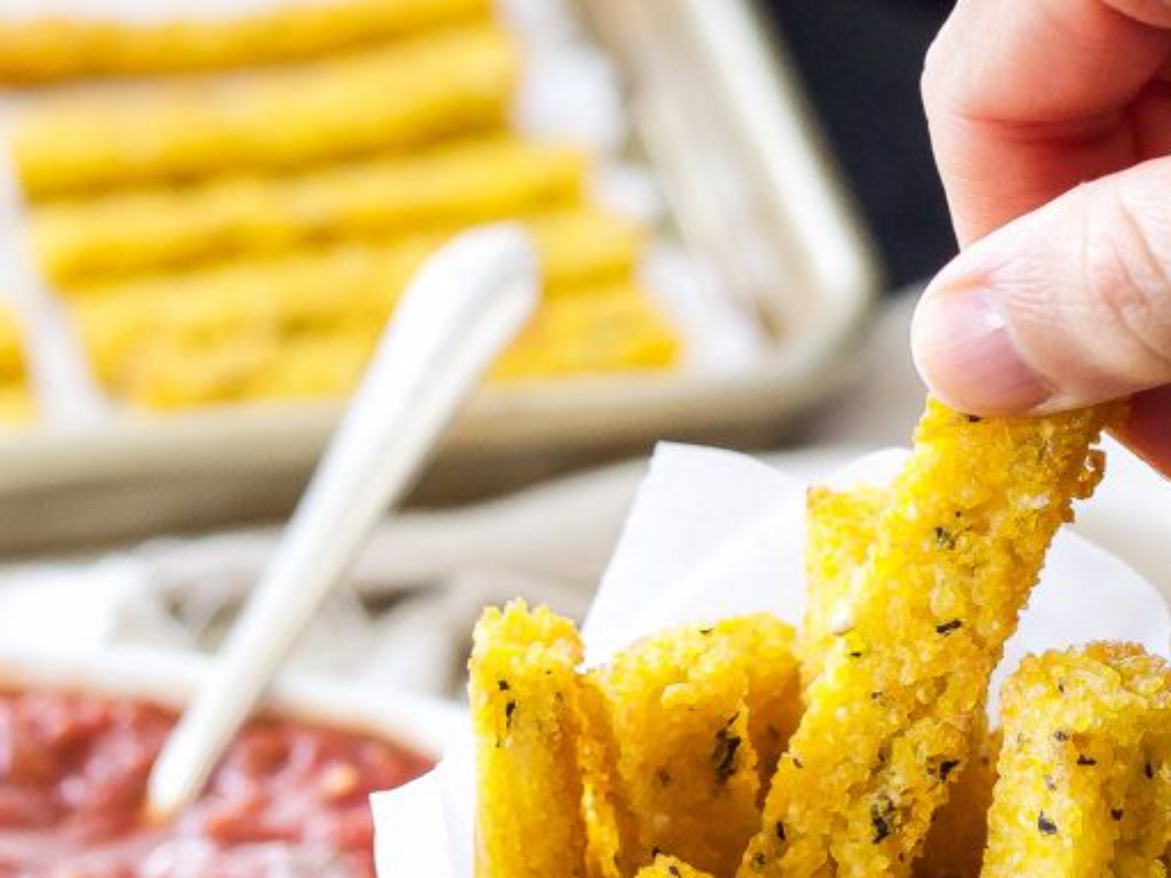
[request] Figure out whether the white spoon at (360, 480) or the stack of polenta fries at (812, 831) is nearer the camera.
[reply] stack of polenta fries
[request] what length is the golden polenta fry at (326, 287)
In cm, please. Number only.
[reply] 9.8
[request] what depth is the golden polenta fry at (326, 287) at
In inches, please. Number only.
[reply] 28.9
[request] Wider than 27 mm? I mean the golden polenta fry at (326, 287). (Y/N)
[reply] N.
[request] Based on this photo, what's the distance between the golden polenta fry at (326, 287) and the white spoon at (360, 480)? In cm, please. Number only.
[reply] 18.6
